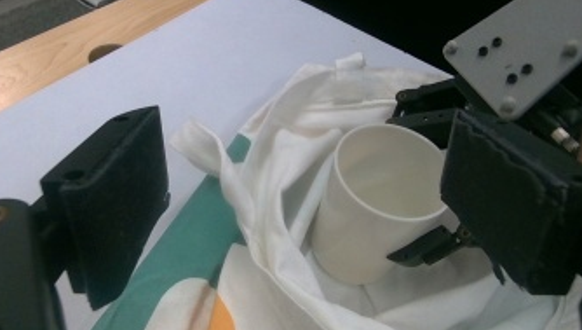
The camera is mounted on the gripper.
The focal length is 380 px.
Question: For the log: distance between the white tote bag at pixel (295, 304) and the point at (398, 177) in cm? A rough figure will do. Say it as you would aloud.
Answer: twelve centimetres

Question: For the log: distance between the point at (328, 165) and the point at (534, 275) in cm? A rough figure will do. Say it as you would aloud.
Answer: twenty-one centimetres

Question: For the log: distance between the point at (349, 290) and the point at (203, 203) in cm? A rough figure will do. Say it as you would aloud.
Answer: twelve centimetres

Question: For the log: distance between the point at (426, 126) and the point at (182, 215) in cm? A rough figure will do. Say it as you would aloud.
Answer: eighteen centimetres

